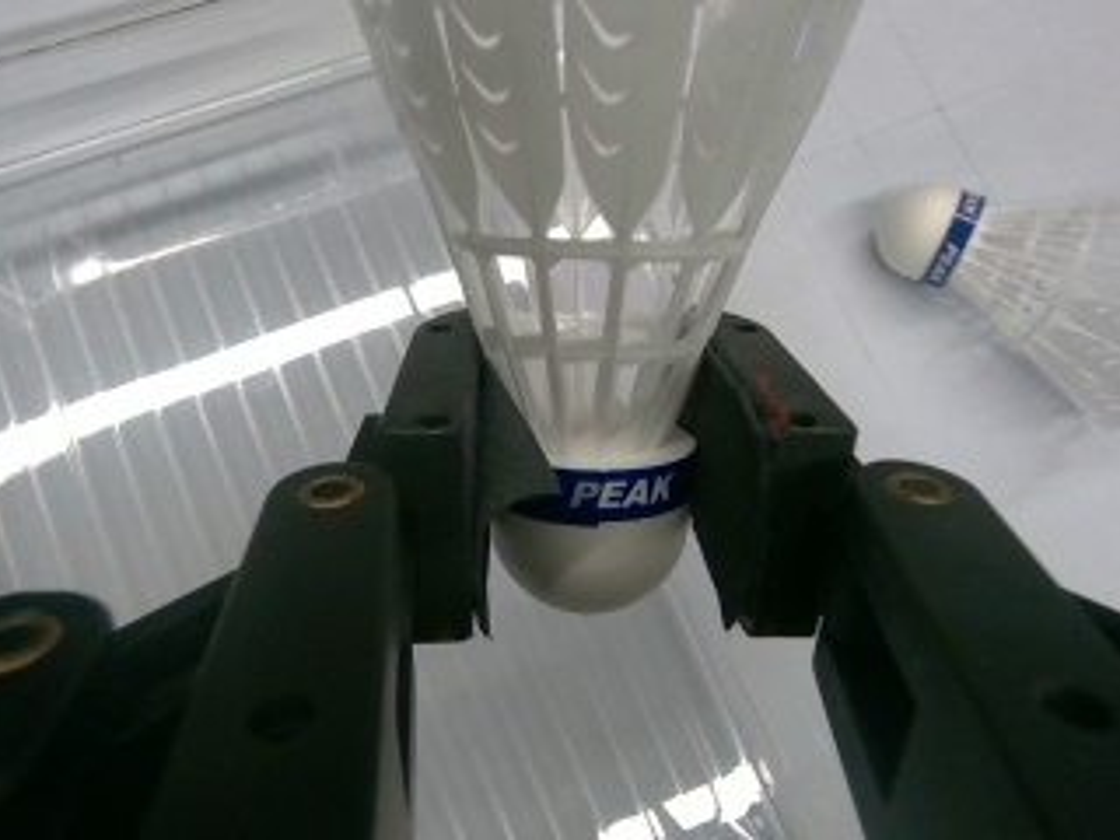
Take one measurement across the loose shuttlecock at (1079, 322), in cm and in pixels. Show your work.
Physical span ≈ 5.2 cm
Endpoints: (1079, 407), (1081, 200)
Span in the image = √((1081 - 1079)² + (407 - 200)²) = 207 px
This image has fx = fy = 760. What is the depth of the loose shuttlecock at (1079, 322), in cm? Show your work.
Distance from the camera = focal length · physical span / span in the image = 760 · 5.2 / 207 = 19.1 cm
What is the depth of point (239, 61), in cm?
21.0
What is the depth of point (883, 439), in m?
0.208
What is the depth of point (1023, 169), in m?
0.230
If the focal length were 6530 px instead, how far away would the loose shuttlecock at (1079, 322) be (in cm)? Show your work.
Distance from the camera = focal length · physical span / span in the image = 6530 · 5.2 / 207 = 164.0 cm
